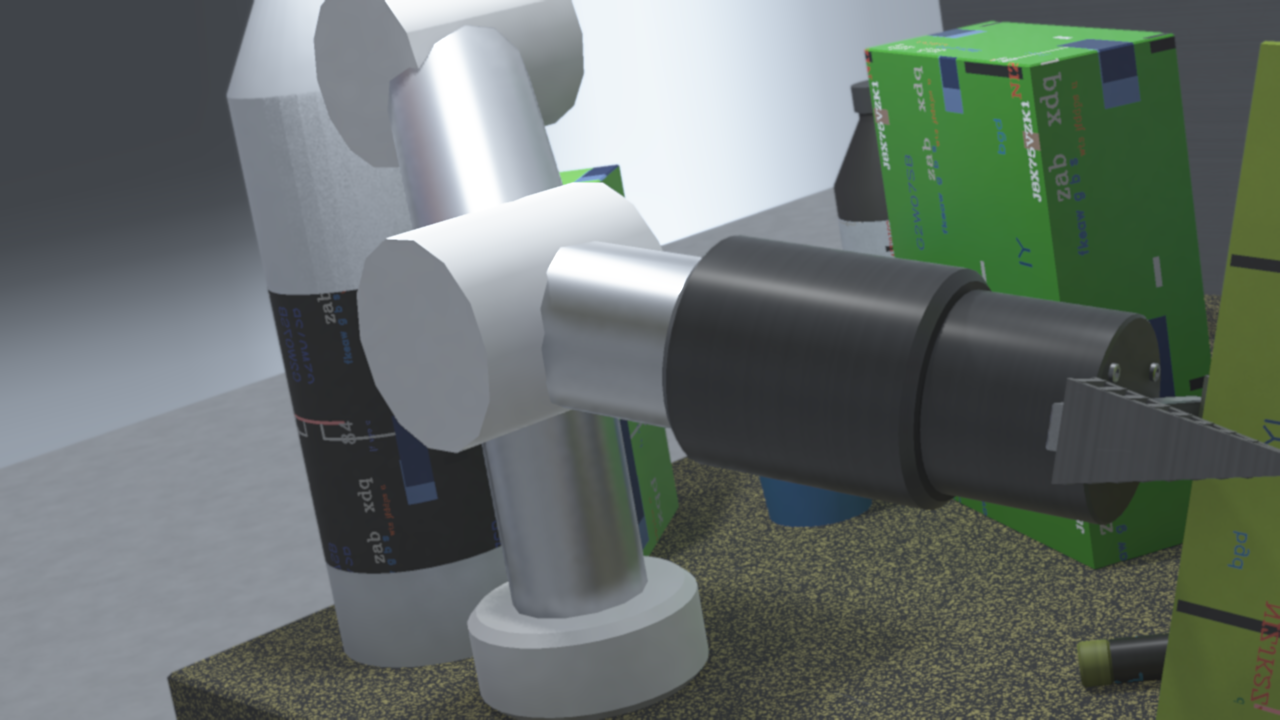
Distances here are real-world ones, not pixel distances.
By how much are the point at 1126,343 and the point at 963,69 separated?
0.318 m

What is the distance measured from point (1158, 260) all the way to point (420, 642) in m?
0.325

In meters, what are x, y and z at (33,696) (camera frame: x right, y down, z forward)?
(-0.989, 0.549, 3.750)

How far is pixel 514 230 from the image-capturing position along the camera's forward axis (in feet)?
2.237

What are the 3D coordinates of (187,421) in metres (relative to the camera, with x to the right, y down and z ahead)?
(-1.078, 0.146, 5.476)

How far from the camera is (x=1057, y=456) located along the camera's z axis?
0.548m

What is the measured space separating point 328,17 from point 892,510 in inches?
13.65

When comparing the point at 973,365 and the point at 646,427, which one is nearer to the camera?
the point at 973,365

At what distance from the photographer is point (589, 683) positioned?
82.4 centimetres

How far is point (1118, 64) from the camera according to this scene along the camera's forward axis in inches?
33.81

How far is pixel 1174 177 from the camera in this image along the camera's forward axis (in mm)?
875

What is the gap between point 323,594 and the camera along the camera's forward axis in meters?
4.012

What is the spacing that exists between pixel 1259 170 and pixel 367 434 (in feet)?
1.399

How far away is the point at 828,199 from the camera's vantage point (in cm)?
688.4

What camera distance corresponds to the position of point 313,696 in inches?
35.60

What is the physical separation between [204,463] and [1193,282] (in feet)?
14.231

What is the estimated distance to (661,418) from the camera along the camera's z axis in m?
0.664

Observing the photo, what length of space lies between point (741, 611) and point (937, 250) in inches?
6.85

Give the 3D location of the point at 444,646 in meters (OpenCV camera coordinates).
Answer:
(-0.078, 0.114, 0.914)

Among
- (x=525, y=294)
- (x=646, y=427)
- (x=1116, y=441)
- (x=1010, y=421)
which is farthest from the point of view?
(x=646, y=427)

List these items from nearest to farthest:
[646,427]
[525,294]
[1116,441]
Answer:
[1116,441] < [525,294] < [646,427]

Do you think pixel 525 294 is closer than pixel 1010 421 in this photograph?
No
